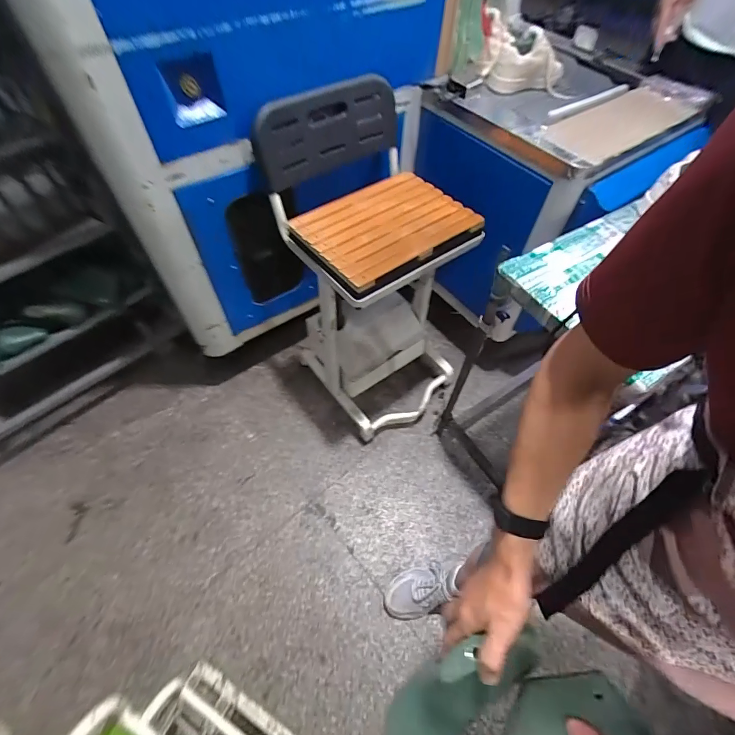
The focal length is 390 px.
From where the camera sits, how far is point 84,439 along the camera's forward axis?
49.91 inches

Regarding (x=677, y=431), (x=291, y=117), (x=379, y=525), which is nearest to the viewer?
(x=677, y=431)

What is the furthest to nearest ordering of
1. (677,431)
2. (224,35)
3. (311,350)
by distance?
(311,350) > (224,35) > (677,431)

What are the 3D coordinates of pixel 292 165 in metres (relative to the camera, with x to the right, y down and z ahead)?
(-0.172, -0.462, 0.886)

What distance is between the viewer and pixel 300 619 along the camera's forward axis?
102.8 centimetres

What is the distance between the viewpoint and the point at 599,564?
1.571ft

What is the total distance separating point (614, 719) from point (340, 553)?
839 mm

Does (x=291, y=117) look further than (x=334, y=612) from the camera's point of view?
No

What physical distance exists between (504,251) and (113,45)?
935 mm

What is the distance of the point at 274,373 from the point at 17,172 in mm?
879

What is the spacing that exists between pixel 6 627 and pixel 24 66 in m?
1.285

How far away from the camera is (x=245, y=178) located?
0.872 metres

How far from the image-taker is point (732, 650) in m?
0.461

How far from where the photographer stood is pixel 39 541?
1.084m

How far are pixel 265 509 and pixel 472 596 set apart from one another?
2.850ft

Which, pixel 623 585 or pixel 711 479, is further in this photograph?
pixel 623 585

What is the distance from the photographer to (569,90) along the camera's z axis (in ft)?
3.673

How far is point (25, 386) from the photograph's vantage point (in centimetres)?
121.7

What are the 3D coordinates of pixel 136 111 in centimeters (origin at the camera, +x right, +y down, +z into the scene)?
(-40.5, -44.8, 68.0)

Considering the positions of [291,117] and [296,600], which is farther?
[296,600]

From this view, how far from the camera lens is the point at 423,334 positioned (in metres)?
1.471

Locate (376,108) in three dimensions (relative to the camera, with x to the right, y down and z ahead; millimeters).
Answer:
(22, -638, 957)

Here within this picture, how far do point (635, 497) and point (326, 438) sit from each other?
978 mm
